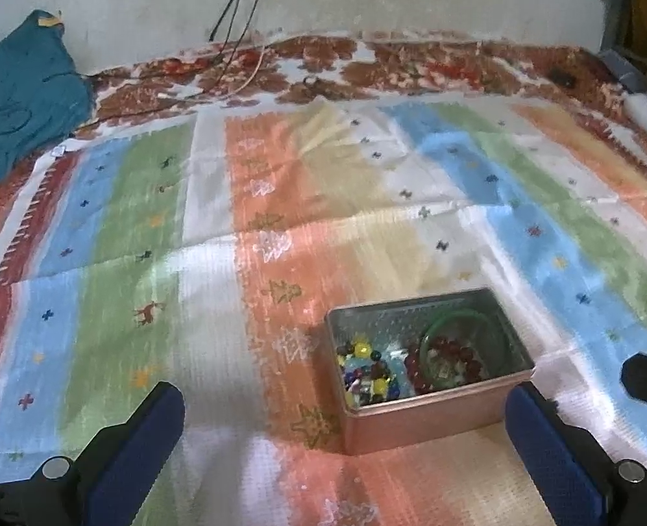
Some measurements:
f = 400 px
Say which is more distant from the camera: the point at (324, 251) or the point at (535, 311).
point at (324, 251)
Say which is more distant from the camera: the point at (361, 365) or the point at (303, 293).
point at (303, 293)
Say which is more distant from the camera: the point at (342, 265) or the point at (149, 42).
point at (149, 42)
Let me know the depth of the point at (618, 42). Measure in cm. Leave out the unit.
99.4
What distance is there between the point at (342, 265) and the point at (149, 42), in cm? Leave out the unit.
92.9
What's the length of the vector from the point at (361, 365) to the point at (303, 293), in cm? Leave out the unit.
10.5
